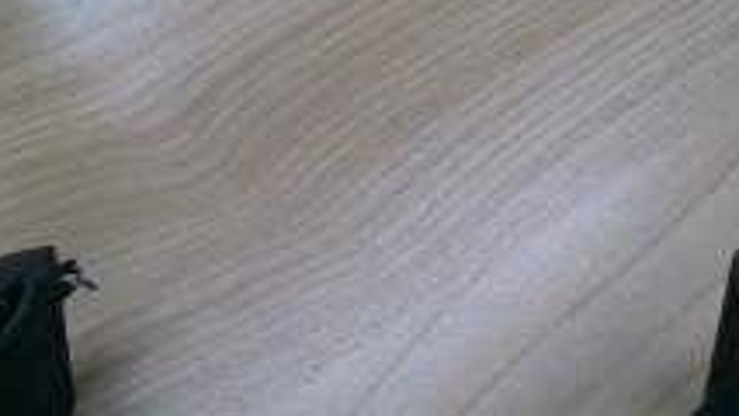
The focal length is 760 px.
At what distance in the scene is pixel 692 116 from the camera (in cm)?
12.6

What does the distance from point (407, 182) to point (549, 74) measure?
32 millimetres

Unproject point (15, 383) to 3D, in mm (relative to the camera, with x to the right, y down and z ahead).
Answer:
(-36, 18, 72)

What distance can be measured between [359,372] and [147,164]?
0.046 metres

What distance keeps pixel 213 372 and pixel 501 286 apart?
42 millimetres

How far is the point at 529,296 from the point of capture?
0.352 ft

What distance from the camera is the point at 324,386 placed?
98mm

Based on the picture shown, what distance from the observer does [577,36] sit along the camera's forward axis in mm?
133

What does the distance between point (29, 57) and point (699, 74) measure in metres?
0.111

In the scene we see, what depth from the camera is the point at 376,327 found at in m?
0.103

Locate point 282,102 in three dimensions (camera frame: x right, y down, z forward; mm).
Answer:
(-14, -17, 123)

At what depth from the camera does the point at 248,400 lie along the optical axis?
0.097m

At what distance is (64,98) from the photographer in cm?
12.1

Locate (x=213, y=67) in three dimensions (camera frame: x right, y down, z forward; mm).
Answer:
(-26, -23, 126)

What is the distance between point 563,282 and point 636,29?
5.2cm

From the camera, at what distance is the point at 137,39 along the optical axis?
12.8 cm

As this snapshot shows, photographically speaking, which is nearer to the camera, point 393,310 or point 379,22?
point 393,310

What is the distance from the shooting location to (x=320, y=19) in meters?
0.133

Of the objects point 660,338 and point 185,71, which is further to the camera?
point 185,71
